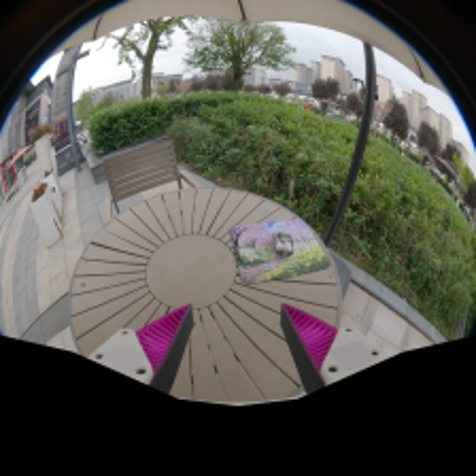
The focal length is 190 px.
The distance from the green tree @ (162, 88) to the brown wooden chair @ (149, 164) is 500.2 cm.
